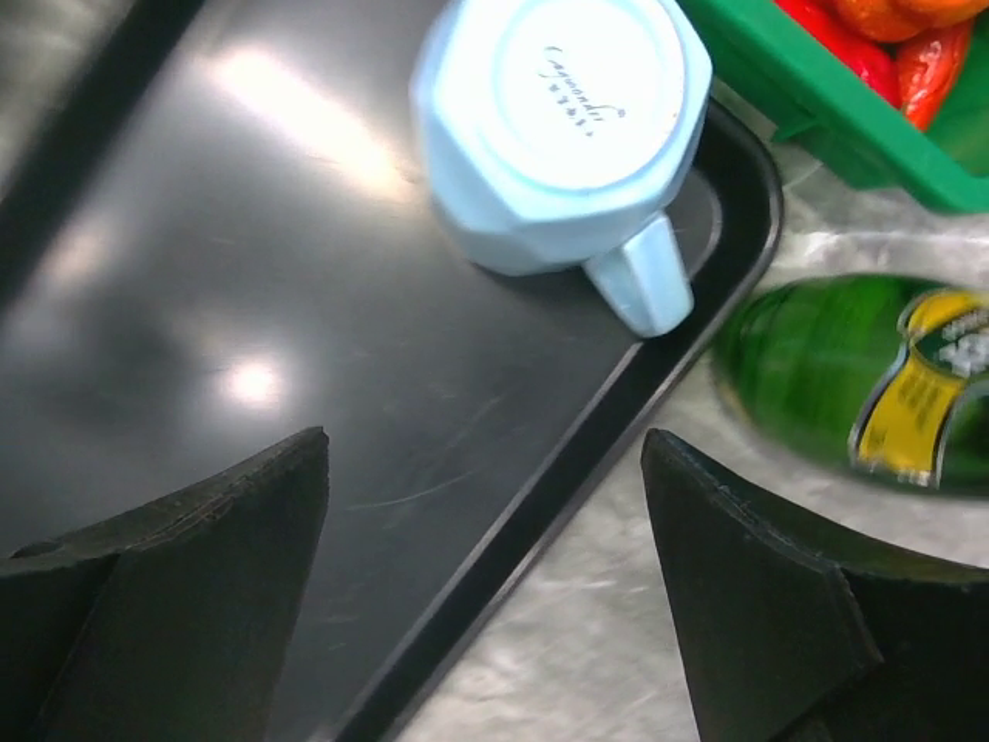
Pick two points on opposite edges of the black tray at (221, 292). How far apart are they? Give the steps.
True span ≈ 23.3 cm
Edges: (75, 105), (582, 499)
Span in the image = sqrt((582 - 75)^2 + (499 - 105)^2) = 642 px
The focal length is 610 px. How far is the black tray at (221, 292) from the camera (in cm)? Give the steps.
Depth = focal length * true span / span in the image = 610 * 23.3 / 642 = 22.1 cm
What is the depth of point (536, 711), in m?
0.275
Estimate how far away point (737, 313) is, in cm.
23.6
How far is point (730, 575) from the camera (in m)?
0.089
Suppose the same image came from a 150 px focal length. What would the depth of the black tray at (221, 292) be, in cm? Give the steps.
Depth = focal length * true span / span in the image = 150 * 23.3 / 642 = 5.4 cm
